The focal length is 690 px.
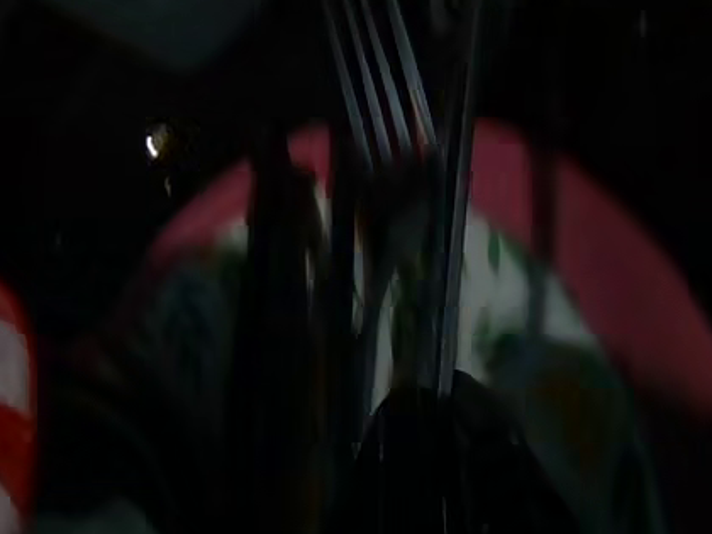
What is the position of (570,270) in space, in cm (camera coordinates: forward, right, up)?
(13.1, 4.1, -0.1)

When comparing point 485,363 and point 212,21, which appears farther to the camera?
point 212,21

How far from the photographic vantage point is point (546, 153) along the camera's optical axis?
0.451ft

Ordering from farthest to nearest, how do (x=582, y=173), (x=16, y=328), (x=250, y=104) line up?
(x=250, y=104), (x=16, y=328), (x=582, y=173)

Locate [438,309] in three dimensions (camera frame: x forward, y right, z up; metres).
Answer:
(0.114, 0.014, -0.007)

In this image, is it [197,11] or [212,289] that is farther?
[197,11]

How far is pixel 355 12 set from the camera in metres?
0.14

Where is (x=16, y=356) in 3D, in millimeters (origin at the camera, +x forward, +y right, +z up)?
(187, -92, -24)

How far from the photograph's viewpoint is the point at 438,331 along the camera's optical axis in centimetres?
11.3

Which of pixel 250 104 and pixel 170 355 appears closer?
pixel 170 355

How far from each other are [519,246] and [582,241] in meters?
0.01

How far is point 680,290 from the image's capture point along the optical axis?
11.2cm

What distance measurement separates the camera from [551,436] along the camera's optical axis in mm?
126

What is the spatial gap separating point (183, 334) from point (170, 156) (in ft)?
0.36

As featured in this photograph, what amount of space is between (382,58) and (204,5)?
0.480 ft

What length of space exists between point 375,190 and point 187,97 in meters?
0.17

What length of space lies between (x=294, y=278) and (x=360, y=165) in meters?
0.03

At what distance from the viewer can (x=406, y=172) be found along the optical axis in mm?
137

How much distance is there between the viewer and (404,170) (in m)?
0.14

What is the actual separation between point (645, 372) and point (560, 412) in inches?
0.74

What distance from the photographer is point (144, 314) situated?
21.7 centimetres

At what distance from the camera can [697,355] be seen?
10.6cm

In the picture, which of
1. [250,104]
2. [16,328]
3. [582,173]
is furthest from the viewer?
[250,104]
